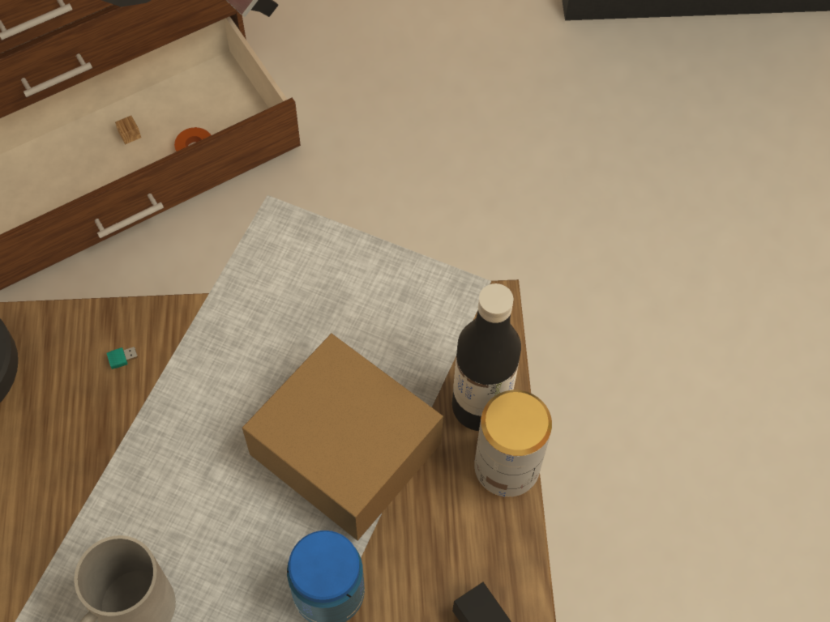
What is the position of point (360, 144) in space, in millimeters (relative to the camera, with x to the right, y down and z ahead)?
(-102, -312, 2327)

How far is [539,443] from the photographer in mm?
1139

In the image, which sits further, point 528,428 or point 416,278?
point 416,278

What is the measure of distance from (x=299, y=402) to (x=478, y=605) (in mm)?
257

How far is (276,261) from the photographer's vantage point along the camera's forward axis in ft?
4.477

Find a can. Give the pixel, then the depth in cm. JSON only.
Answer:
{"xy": [512, 442], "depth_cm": 113.8}

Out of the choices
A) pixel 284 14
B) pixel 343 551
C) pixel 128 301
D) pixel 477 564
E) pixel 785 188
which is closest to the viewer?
pixel 343 551

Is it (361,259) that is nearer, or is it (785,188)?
(361,259)

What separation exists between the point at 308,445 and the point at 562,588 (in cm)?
87.8

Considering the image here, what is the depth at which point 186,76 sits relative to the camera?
2381 millimetres

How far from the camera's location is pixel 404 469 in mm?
1199

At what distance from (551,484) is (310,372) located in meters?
0.888

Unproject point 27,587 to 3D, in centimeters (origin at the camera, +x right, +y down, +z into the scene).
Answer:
(-37.2, 26.6, 119.4)

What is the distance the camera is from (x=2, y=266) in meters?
2.113

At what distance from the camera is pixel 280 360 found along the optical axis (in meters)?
1.308

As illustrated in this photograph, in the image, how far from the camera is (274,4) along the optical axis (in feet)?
3.805

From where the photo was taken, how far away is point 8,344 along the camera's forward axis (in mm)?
1278

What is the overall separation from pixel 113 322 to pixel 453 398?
14.78 inches

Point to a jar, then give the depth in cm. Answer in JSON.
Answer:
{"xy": [326, 577], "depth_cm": 110.4}
